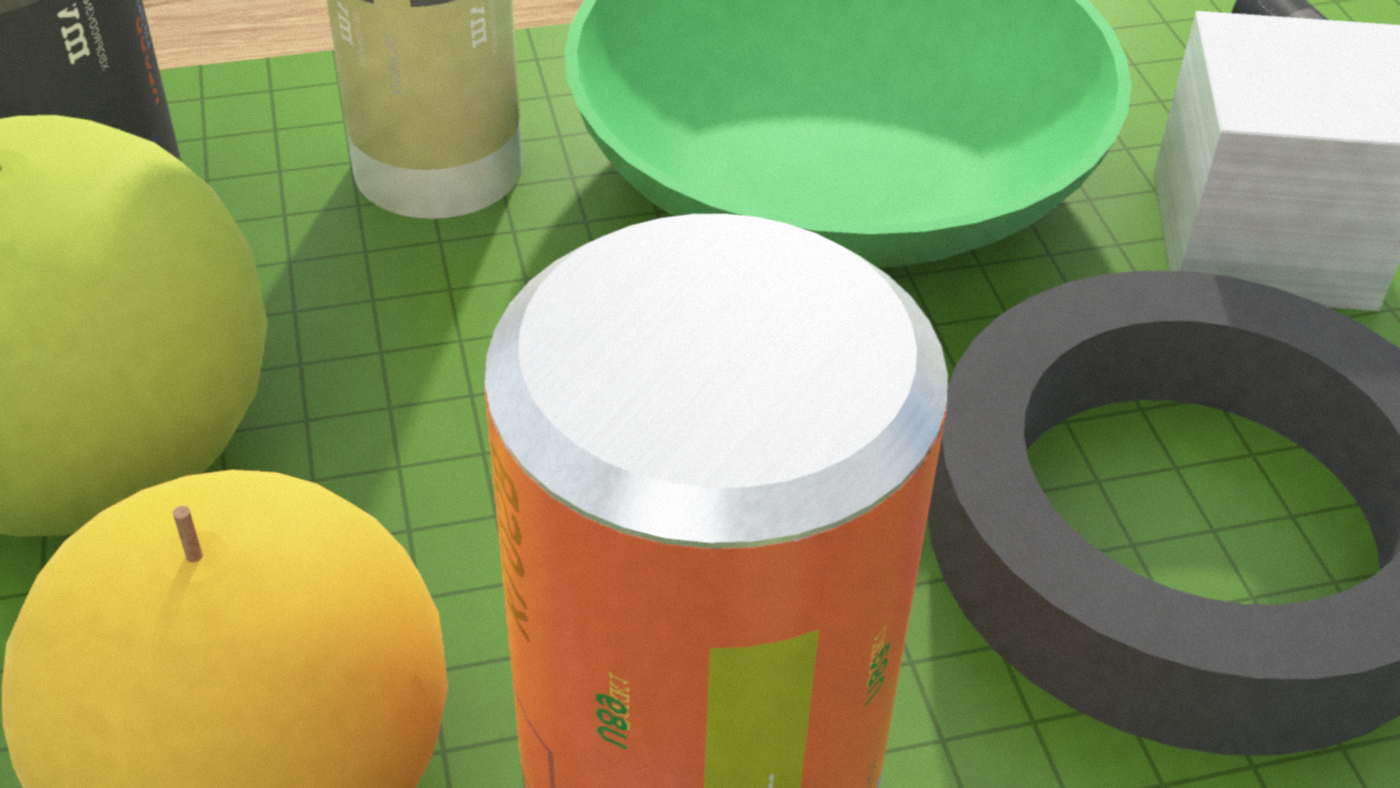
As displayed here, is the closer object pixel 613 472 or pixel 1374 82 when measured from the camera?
pixel 613 472

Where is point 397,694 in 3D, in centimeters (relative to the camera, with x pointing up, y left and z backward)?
(-4.7, 4.7, -26.2)

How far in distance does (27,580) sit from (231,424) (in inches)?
2.06

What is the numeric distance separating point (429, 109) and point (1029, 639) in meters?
0.184

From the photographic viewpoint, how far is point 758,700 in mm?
196

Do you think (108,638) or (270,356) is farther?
(270,356)

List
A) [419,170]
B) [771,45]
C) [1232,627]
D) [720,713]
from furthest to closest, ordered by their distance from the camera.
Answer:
[771,45], [419,170], [1232,627], [720,713]

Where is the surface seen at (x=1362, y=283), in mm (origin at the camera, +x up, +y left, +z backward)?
(26, -154, -393)

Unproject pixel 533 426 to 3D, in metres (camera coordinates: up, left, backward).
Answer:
(-0.004, 0.018, -0.183)

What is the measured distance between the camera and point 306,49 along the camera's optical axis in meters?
2.116

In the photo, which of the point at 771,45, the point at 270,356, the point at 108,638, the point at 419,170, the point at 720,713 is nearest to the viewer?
the point at 720,713

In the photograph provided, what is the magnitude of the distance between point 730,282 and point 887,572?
38 mm

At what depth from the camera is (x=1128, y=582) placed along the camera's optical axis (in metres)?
0.308

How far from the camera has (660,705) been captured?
197mm

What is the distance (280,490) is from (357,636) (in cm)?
3.0

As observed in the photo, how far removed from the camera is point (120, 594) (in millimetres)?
252

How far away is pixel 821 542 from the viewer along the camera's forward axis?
0.179 metres

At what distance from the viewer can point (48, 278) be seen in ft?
0.960

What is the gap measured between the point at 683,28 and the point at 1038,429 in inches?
6.14

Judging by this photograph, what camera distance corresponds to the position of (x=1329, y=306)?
39.9cm

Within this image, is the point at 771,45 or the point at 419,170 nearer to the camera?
the point at 419,170

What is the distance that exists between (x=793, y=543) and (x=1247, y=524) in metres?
0.203

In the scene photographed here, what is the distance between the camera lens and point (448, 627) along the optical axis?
0.328 meters
